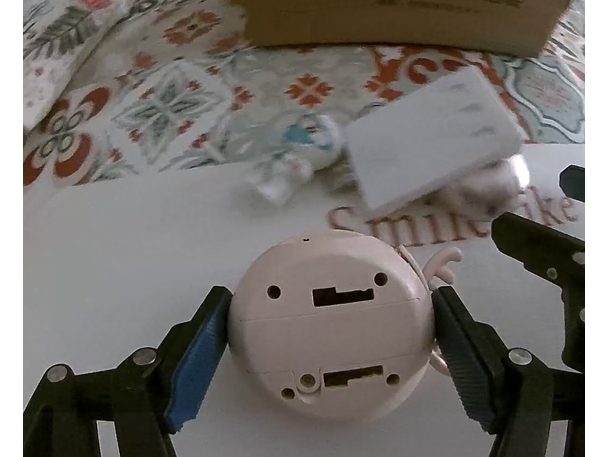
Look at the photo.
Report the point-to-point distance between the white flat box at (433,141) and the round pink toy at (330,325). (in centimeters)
8.7 cm
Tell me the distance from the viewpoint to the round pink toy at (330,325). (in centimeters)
10.0 cm
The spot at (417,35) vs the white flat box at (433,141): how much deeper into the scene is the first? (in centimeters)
5.8 cm
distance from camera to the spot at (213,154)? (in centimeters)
17.3 cm
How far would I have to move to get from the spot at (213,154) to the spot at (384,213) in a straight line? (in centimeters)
9.7 cm
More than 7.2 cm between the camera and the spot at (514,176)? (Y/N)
Y
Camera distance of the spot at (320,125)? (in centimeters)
14.3 cm
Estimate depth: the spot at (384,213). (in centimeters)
14.0 cm
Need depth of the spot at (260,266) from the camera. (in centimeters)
10.7 cm
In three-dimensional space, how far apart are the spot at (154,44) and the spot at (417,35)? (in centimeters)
20.8 cm
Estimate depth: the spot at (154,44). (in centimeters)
22.5 cm
